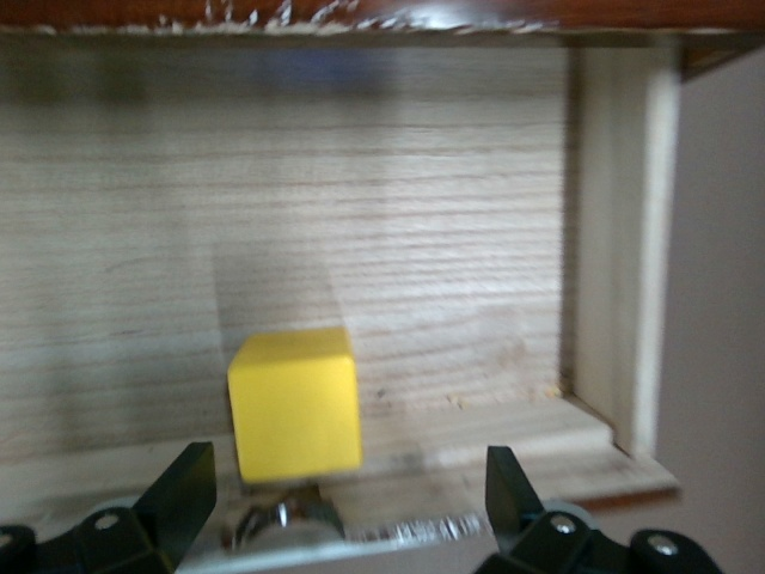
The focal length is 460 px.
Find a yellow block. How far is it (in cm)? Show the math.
Pixel: (293, 391)
Edge pixels: (232, 411), (356, 397)
Span in the image = sqrt((356 - 232)^2 + (411 - 397)^2) = 125 px
True span ≈ 4.6 cm
Distance from the camera = focal length * true span / span in the image = 460 * 4.6 / 125 = 16.9 cm
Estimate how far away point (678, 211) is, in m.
0.30
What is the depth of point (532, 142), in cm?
22.8
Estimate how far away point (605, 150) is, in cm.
21.4
